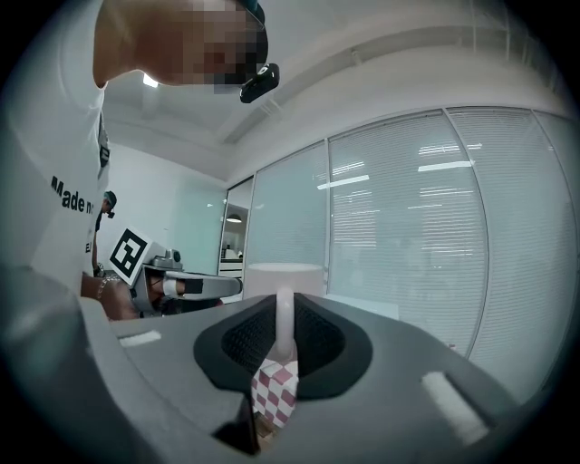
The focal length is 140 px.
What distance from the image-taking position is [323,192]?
1289mm

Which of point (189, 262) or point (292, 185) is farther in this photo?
point (189, 262)

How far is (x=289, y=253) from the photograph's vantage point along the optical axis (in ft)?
4.617

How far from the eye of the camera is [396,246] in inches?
32.28

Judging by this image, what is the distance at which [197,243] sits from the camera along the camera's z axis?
2.412 metres

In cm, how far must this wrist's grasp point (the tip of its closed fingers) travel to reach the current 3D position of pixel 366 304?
98.6

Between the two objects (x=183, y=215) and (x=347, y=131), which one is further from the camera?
(x=183, y=215)

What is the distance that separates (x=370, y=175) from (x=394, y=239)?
1.862 feet

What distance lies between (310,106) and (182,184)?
2.660 metres

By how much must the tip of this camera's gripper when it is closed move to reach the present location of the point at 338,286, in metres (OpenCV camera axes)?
(0.387, 0.399, 0.902)

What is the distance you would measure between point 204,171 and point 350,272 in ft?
10.701

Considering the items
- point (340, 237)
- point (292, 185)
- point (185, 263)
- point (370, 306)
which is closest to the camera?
point (370, 306)

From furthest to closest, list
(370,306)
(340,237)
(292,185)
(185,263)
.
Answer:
(185,263), (292,185), (340,237), (370,306)

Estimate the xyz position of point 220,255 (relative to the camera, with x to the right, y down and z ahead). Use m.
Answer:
(-1.495, 0.539, 2.716)

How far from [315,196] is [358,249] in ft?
2.161

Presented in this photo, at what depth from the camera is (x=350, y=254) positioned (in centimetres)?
101.0

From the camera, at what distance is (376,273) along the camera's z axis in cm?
87.1

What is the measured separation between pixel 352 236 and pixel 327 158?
85.6 cm

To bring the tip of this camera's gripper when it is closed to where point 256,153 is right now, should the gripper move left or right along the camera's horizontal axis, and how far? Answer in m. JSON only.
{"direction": "left", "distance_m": 0.626}

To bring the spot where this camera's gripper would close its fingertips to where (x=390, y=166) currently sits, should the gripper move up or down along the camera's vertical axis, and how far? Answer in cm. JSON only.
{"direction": "up", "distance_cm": 57.5}

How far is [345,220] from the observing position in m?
1.106

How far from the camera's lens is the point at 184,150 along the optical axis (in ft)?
7.404

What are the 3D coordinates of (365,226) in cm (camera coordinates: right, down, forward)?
(58.7, -3.0, 99.4)

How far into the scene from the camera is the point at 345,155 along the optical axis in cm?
119.3

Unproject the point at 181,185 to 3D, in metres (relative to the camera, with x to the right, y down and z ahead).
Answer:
(-2.139, -0.877, 2.204)

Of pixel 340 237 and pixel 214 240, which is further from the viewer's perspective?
pixel 214 240

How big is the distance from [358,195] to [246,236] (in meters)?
1.606
